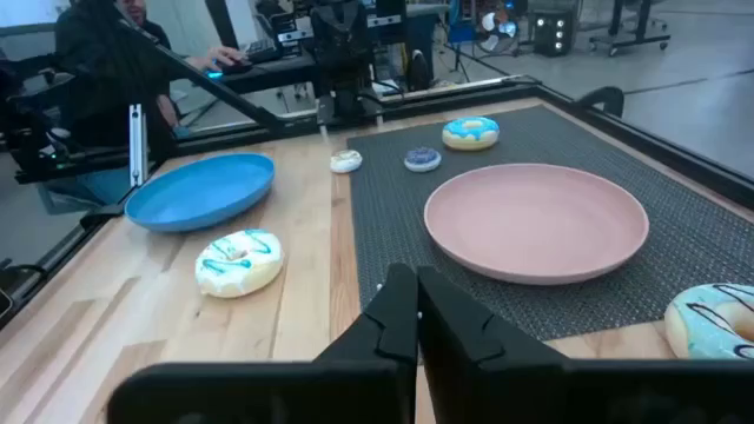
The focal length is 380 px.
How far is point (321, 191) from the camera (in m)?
0.518
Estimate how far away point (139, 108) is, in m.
0.651
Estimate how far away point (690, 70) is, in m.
2.850
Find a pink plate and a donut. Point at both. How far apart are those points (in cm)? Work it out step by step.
Pink plate: pixel (535, 223), depth ≈ 38.1 cm
Donut: pixel (239, 263), depth ≈ 34.9 cm
Difference in the image plane ≈ 28.5 cm
Depth difference = 38.1 - 34.9 = 3.2 cm
Straight-line distance = √(difference in the image plane² + depth difference²) = √(28.5² + 3.2²) = 28.7 cm
